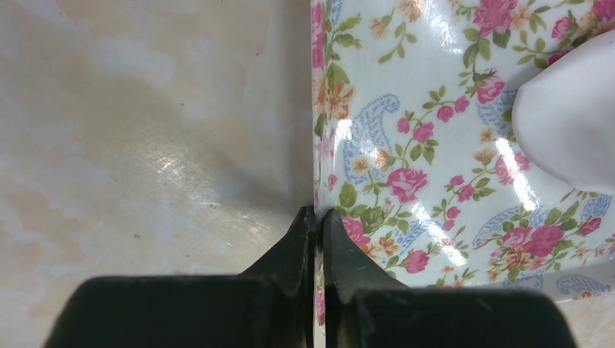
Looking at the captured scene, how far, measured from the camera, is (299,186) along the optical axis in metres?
0.142

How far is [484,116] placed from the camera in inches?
5.53

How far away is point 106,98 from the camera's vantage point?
114 mm

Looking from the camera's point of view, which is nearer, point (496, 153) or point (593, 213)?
point (496, 153)

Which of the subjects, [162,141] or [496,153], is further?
[496,153]

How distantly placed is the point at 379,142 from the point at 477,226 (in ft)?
0.258

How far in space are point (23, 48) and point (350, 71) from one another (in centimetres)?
10.4

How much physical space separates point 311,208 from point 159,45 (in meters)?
0.082

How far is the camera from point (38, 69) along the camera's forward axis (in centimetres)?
10.7

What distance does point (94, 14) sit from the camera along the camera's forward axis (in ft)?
0.338

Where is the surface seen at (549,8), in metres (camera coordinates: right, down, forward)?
(0.093, -0.063, 0.123)

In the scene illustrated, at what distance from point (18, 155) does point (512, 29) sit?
18.6 cm

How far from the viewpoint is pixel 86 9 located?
0.102 m

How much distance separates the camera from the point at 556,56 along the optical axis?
0.133 m

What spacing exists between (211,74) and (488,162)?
12.7 centimetres

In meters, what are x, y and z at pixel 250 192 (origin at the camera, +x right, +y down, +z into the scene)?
(-0.023, 0.008, 0.139)

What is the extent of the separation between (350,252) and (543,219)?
0.475 ft

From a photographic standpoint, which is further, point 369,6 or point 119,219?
point 119,219

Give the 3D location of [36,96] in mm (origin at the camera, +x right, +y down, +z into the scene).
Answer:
(-88, -25, 110)

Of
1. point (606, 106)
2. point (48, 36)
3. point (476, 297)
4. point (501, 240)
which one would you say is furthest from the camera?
point (501, 240)

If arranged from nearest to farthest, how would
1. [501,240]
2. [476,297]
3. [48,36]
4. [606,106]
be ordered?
[476,297]
[48,36]
[606,106]
[501,240]

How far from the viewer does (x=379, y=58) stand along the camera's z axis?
0.399 ft

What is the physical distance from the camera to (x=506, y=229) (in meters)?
0.175
